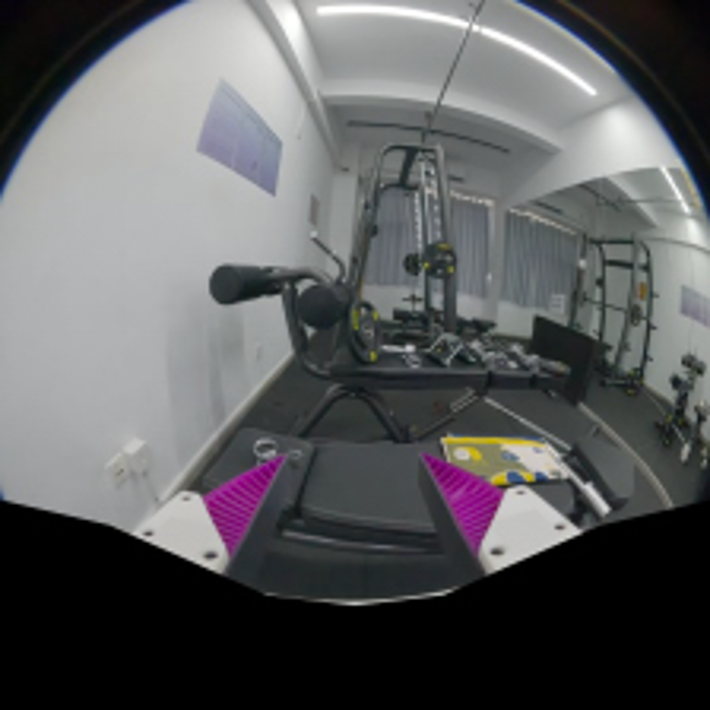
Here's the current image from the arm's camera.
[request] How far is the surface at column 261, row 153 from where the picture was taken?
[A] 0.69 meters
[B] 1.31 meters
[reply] B
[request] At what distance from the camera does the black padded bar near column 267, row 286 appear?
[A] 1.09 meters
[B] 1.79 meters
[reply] A
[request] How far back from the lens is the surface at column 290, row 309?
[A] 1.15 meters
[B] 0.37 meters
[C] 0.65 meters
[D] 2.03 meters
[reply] A
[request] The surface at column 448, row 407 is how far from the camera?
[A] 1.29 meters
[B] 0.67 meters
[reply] A
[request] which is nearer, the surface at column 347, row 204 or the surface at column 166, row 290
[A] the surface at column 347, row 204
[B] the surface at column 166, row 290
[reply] B
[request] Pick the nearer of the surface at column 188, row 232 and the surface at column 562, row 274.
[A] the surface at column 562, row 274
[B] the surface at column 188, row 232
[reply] B
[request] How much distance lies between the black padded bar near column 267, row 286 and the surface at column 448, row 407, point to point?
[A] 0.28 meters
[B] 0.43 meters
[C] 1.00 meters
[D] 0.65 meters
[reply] C
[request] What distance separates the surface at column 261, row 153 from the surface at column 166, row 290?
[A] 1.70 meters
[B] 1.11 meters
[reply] B
